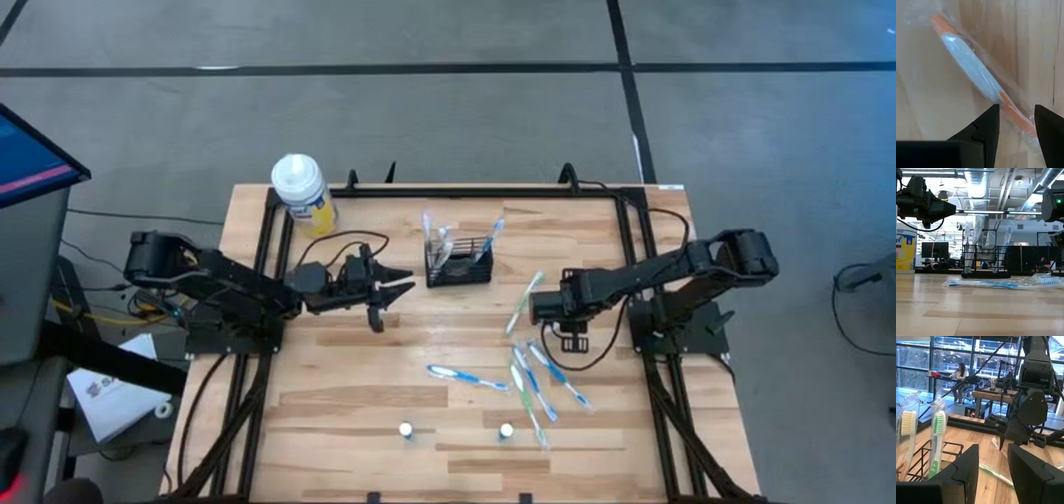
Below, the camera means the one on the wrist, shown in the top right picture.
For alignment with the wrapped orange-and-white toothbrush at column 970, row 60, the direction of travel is left.
